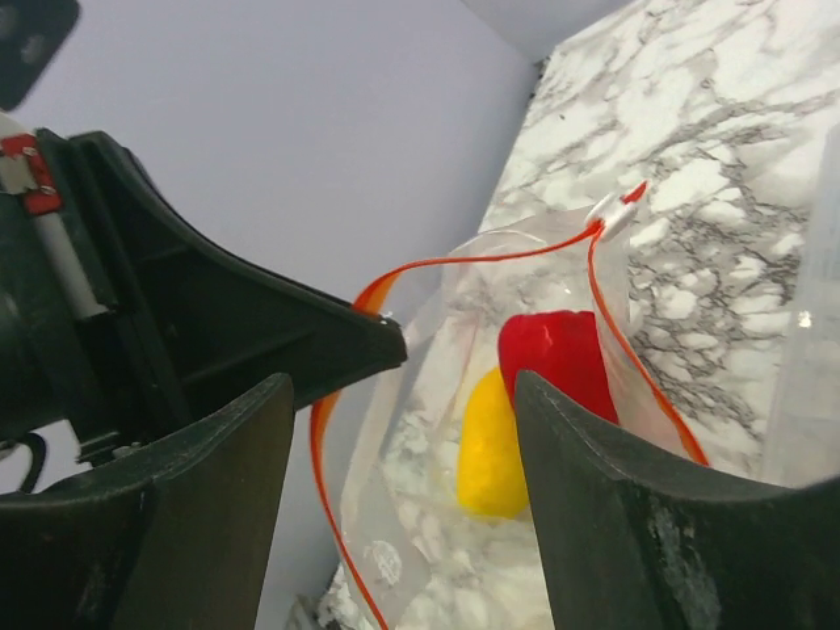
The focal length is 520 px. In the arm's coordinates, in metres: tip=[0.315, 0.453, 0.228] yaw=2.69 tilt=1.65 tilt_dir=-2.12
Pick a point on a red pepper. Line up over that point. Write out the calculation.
Red pepper: pixel (549, 344)
Where the gripper would land: (769, 560)
Error right in the picture: about -0.039 m
Error up in the picture: about 0.127 m
Picture right, in the arm's axes = (cos(yaw), sin(yaw)) = (cos(2.69), sin(2.69)) = (-0.900, 0.436)
Picture up, in the arm's axes = (-sin(yaw), cos(yaw)) = (-0.436, -0.900)
Move = error right * picture right + error up * picture up = -0.039 * (-0.900, 0.436) + 0.127 * (-0.436, -0.900) = (-0.020, -0.131) m
Target = tip + move = (0.315, 0.453) + (-0.020, -0.131) = (0.295, 0.322) m
Distance to move = sqrt((-0.020)^2 + (-0.131)^2) = 0.133 m
Lined up to begin with (within 0.02 m)? 0.133 >= 0.02, so no
